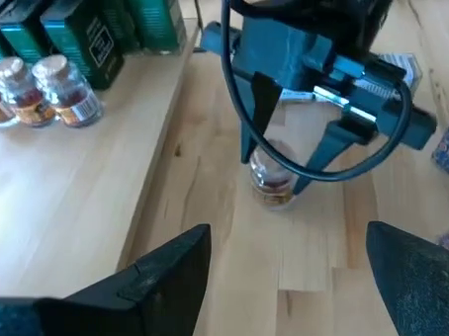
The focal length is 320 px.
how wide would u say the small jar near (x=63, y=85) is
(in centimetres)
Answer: 3.8 cm or so.
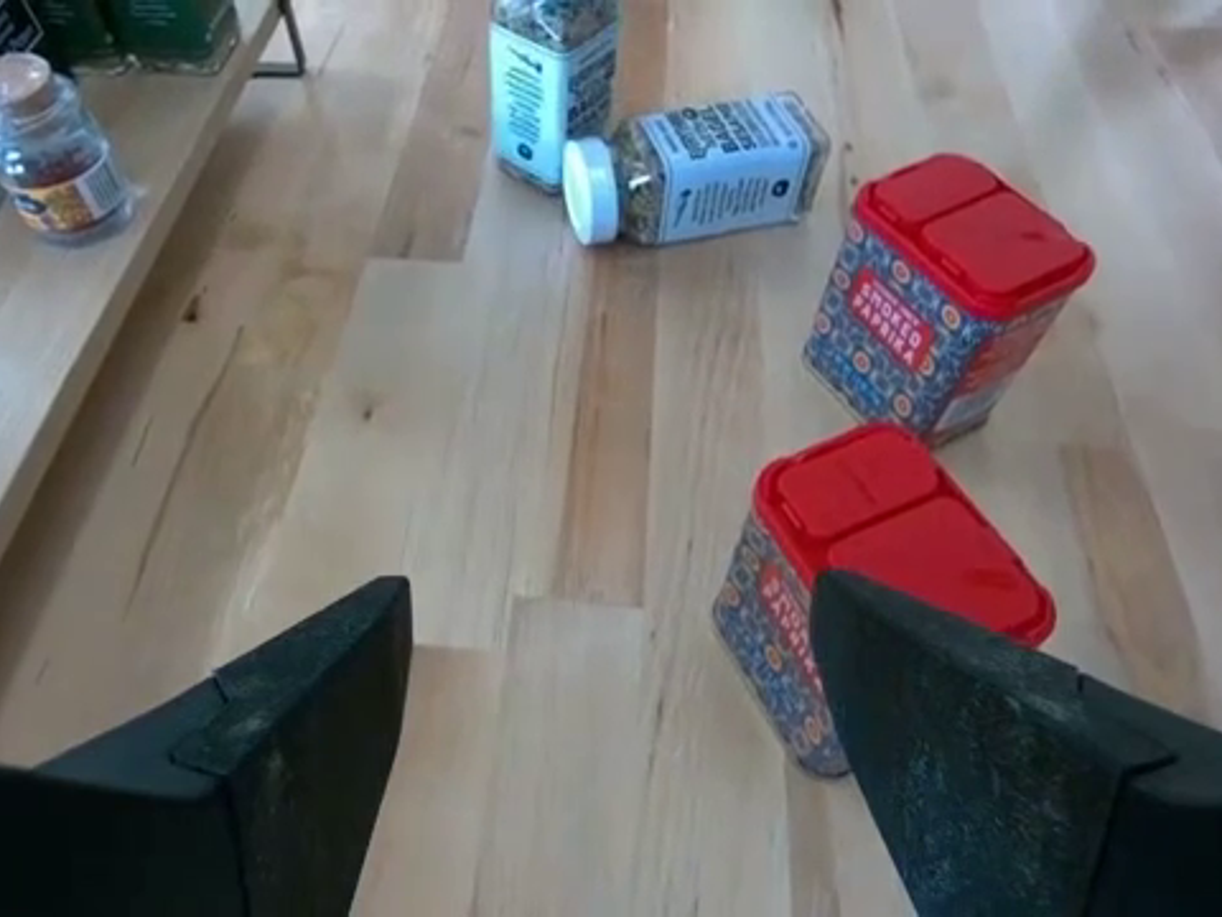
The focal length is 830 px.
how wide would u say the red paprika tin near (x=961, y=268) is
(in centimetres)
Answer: 7.1 cm or so.
